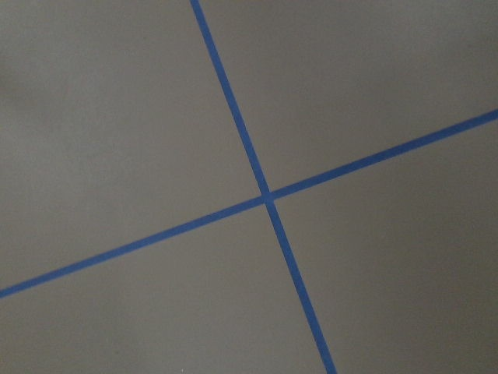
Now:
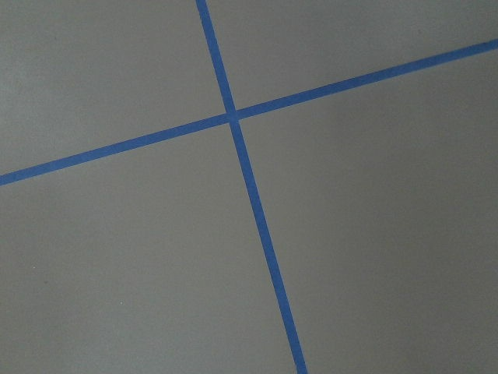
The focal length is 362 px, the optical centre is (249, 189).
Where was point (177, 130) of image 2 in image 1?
[219, 214]
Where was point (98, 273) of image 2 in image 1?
[159, 346]
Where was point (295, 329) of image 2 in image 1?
out of view
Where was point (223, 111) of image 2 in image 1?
[259, 194]
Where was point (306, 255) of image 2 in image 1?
[347, 323]
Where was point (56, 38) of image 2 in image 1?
[113, 143]
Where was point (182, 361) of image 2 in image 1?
out of view
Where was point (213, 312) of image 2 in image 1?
out of view
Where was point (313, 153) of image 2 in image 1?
[344, 226]
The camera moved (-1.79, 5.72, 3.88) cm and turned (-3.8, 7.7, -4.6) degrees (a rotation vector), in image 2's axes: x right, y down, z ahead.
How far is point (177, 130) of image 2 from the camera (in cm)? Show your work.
Same point in image 1: (219, 214)
Lens distortion: small
Corrected for the turn = (219, 214) rotated by (3.8, -7.7, 4.6) degrees = (168, 186)
Parallax in y = 186 - 130 = 56 px
Pixels from centre = 186 - 189 = -3 px
Depth = (focal length * move down - pixels from centre * move ahead) / parallax = (362 * 5.72 - (-3) * 3.88) / 56 = (2070.64 - (-11.64)) / 56 = 2082.28 / 56 = 37.2 cm
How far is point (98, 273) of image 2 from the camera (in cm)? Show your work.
Same point in image 1: (159, 346)
Lens distortion: small
Corrected for the turn = (159, 346) rotated by (3.8, -7.7, 4.6) degrees = (97, 315)
Parallax in y = 315 - 273 = 42 px
Pixels from centre = 315 - 189 = 126 px
Depth = (focal length * move down - pixels from centre * move ahead) / parallax = (362 * 5.72 - 126 * 3.88) / 42 = (2070.64 - 488.88) / 42 = 1581.76 / 42 = 37.7 cm
